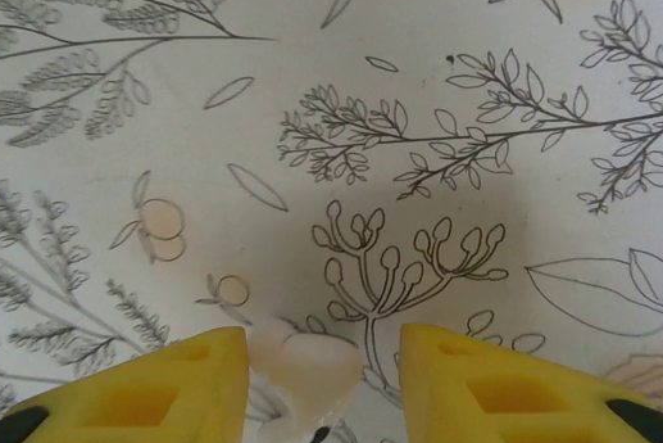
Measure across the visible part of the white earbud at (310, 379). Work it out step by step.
Physical size ~ 1.9 cm
Endpoints: (271, 386), (362, 370)
Apparent size = sqrt((362 - 271)**2 + (386 - 370)**2) = 92 px
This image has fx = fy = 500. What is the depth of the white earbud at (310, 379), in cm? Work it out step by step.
Depth = focal length * physical size / apparent size = 500 * 1.9 / 92 = 10.3 cm
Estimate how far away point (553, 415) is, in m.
0.060
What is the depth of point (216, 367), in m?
0.073
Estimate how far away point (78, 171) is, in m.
0.102
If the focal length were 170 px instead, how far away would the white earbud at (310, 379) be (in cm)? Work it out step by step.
Depth = focal length * physical size / apparent size = 170 * 1.9 / 92 = 3.5 cm
